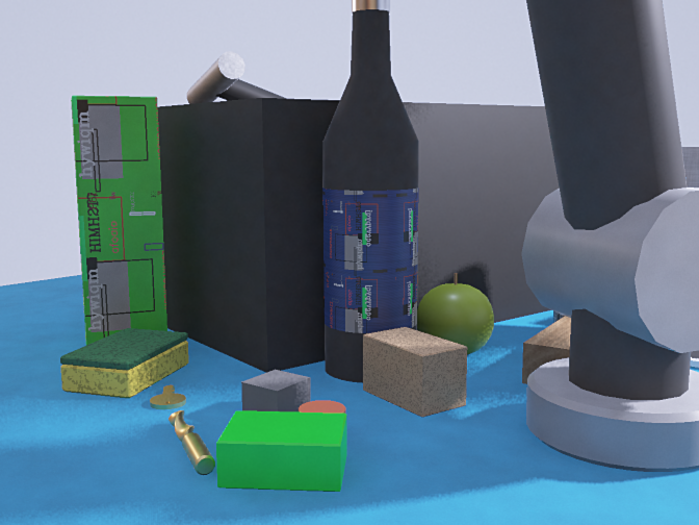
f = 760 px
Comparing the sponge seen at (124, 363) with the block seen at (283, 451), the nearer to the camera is the block.
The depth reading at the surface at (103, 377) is 56.3 cm.
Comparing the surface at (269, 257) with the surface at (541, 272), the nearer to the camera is the surface at (541, 272).
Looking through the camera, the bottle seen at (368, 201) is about 57.3 cm away.
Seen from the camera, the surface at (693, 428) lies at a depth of 43.2 cm.
